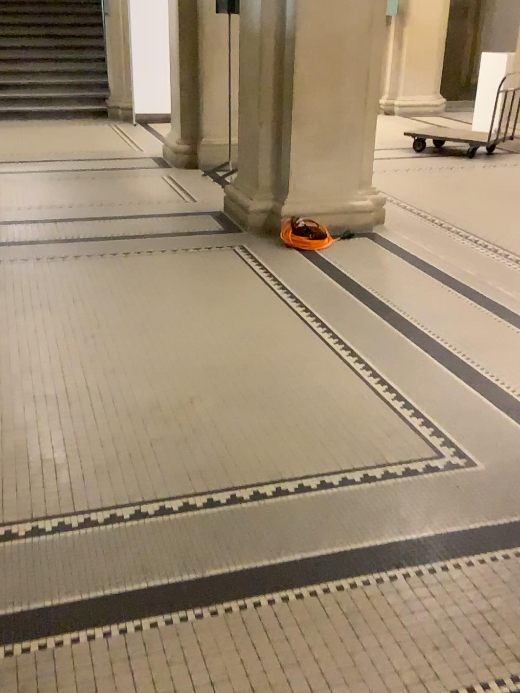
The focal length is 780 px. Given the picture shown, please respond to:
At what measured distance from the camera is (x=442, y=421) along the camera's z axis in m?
3.10

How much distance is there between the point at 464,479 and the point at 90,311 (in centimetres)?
230

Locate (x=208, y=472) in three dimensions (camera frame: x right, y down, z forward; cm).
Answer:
(-18, 44, 272)

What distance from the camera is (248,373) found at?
3494 mm

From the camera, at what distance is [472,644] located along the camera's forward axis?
196cm

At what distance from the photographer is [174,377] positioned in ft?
11.3

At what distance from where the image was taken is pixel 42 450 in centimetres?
283

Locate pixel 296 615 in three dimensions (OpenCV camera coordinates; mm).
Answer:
(96, 717, 2049)

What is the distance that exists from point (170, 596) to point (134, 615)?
0.12 meters

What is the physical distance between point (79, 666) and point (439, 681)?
0.87 meters

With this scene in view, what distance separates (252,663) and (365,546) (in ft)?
1.94

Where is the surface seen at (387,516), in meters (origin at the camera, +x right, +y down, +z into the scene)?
(0.41, 0.55, 2.50)

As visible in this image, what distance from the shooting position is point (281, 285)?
4668 mm

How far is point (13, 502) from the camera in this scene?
8.26ft

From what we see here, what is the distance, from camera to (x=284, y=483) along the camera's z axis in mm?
2666

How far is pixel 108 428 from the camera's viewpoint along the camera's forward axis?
9.83ft
